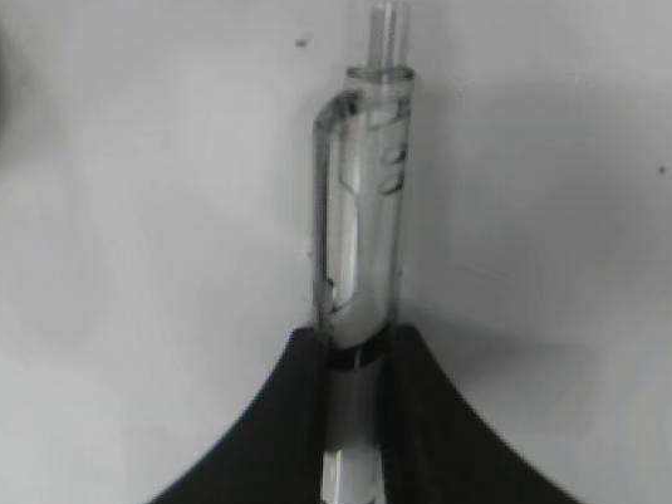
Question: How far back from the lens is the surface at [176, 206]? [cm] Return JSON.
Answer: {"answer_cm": 11.7}

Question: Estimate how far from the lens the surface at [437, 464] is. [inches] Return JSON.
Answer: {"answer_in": 2.9}

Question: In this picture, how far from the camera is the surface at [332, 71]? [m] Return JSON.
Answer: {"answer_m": 0.103}

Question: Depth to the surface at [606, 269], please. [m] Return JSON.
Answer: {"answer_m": 0.110}

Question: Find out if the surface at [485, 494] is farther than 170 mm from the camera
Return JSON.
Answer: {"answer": false}

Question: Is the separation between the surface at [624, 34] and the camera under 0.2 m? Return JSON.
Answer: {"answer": true}

